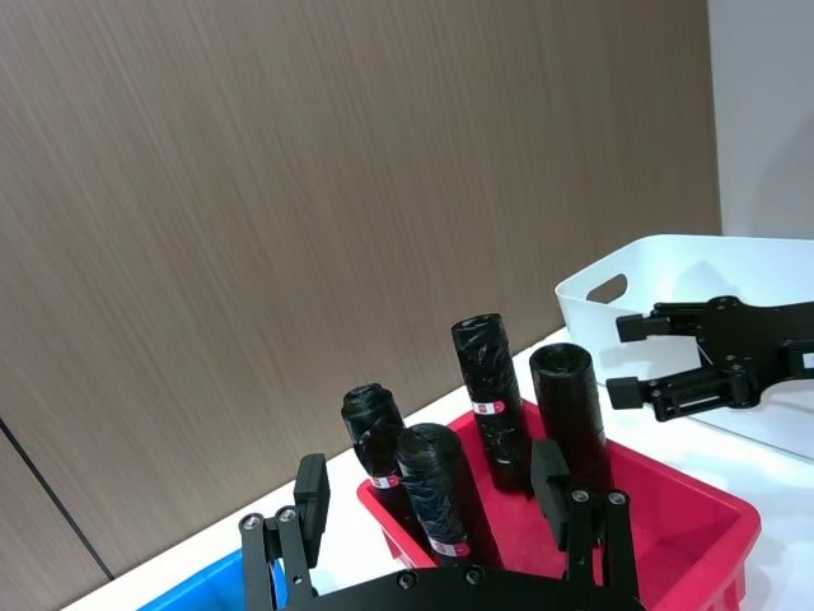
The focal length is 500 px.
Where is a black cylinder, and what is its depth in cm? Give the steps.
Position in the image: (439, 483)
Opposite edges: (415, 510), (475, 489)
Apparent span = √((475 − 415)² + (510 − 489)²) = 64 px
Actual span ≈ 3.9 cm
Distance from the camera = focal length × actual span / apparent span = 500 × 3.9 / 64 = 30.5 cm
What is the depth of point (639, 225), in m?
0.772
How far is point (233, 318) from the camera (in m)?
0.527
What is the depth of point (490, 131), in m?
0.624
